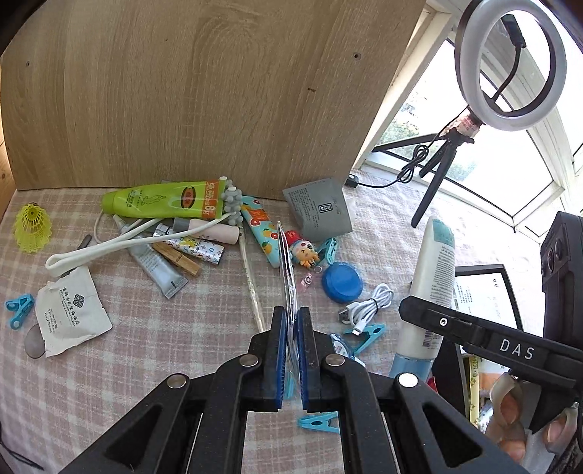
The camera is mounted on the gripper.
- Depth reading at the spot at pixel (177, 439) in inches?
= 1.6
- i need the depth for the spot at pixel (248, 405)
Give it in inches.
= 2.4
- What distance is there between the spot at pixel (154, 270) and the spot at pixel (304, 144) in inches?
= 8.4
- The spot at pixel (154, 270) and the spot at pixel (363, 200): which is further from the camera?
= spot at pixel (363, 200)
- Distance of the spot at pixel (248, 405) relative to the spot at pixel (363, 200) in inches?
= 13.9
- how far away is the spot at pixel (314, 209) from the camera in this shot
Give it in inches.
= 11.0
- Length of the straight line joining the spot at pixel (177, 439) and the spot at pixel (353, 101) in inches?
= 11.5
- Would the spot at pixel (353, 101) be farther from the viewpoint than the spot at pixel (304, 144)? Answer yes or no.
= No.
